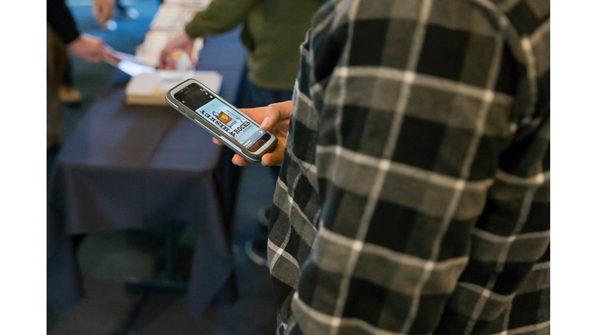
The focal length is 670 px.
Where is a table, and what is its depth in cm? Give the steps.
Location: (144, 181)
Opposite edges: (53, 307), (242, 49)
Size in the image = √((242 - 53)² + (307 - 49)²) = 320 px
Real size ≈ 105.0 cm
Distance from the camera = focal length · real size / size in the image = 670 · 105.0 / 320 = 219.8 cm
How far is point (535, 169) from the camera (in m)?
1.182
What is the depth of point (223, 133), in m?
1.687
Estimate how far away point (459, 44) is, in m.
1.101
